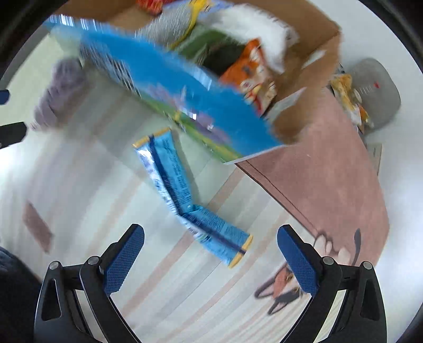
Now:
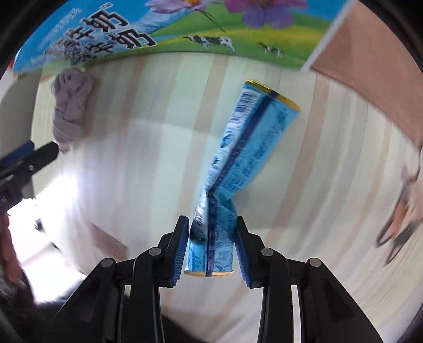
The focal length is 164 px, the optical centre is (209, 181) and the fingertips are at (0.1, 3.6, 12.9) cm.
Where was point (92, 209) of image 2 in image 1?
[35, 189]
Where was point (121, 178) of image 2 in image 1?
[71, 179]
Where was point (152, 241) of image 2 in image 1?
[76, 241]
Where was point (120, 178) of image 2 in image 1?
[70, 178]
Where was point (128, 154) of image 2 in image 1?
[84, 164]
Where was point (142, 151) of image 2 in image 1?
[95, 169]
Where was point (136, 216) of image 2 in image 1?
[70, 215]
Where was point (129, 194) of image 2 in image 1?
[72, 195]
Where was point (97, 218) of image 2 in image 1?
[37, 200]
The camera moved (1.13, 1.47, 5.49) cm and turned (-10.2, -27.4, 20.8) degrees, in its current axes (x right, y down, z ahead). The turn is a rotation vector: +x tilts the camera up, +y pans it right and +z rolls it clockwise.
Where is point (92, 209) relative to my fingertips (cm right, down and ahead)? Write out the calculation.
Match in image 1: (35, 189)
Lens distortion: too large to triangulate
Depth ~ 17.6 cm
Right of the camera ~ -15.6 cm
Down from the camera ~ 3.7 cm
Offset = (right, down, depth) - fingertips = (-15.6, 3.7, 17.6) - (0.1, 3.6, 12.9) = (-15.7, 0.1, 4.7) cm
Would closing now pinch that exact spot? no
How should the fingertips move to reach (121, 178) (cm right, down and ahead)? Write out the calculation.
Match in image 1: (71, 179)
Lens distortion: too large to triangulate
Depth ~ 14.8 cm
Right of the camera ~ -8.8 cm
Down from the camera ~ -0.3 cm
Offset = (right, down, depth) - fingertips = (-8.8, -0.3, 14.8) - (0.1, 3.6, 12.9) = (-8.9, -3.9, 1.9) cm
Would closing now pinch that exact spot? no
